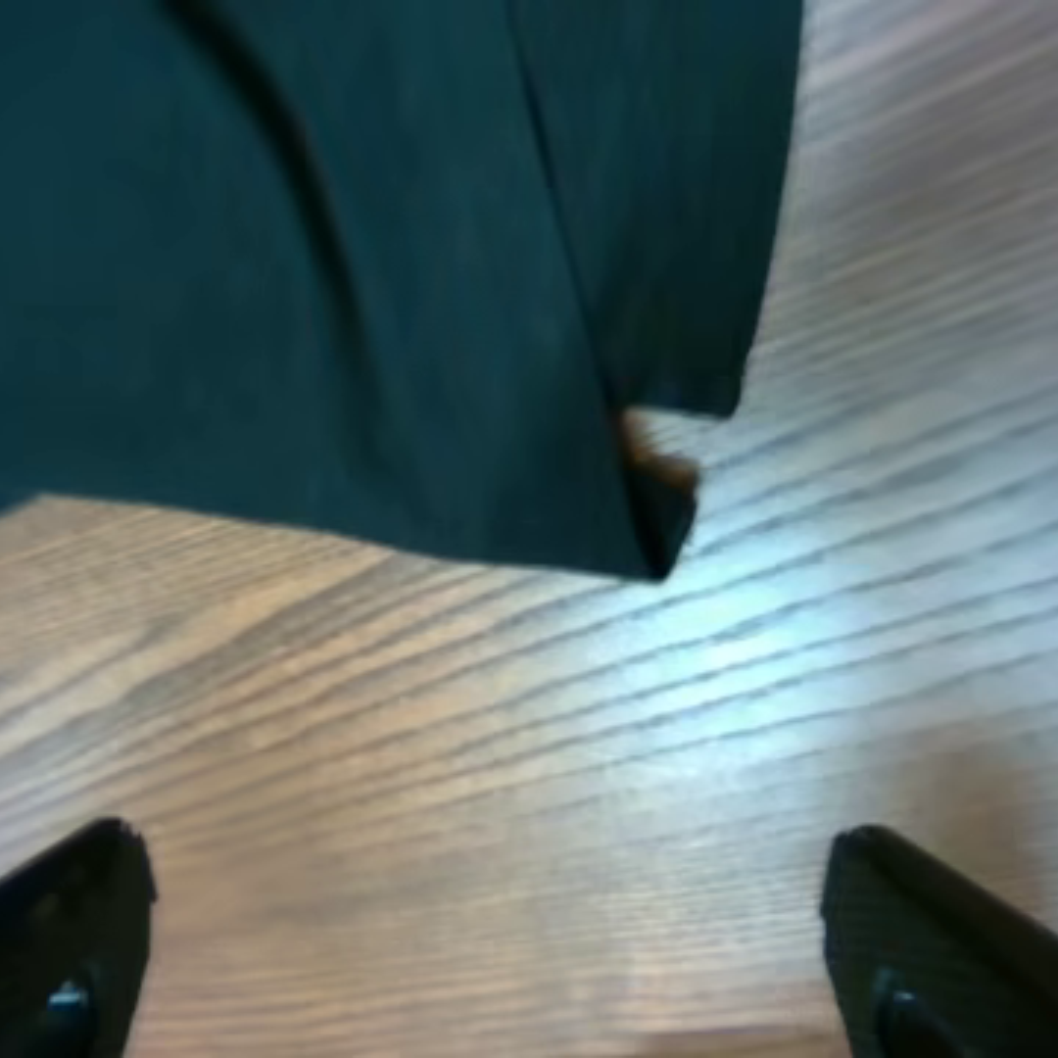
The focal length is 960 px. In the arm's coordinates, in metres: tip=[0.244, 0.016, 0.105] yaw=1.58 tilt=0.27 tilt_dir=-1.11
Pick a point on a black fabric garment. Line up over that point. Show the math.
Black fabric garment: pixel (248, 260)
Going straight down, the gripper lands at: (629, 403)
Error right in the image ≈ -0.081 m
Error up in the image ≈ 0.024 m
Image right, in the arm's axes = (cos(yaw), sin(yaw)) = (cos(1.58), sin(1.58)) = (-0.009, 1.000)
Image up, in the arm's axes = (-sin(yaw), cos(yaw)) = (-1.000, -0.009)
Move = error right · image right + error up · image up = -0.081 · (-0.009, 1.000) + 0.024 · (-1.000, -0.009) = (-0.023, -0.081) m
Goal = tip + move = (0.244, 0.016) + (-0.023, -0.081) = (0.221, -0.065) m
Length of the move = √((-0.023)² + (-0.081)²) = 0.084 m
Lined up before moving (within 0.02 m)? 0.084 ≥ 0.02, so no
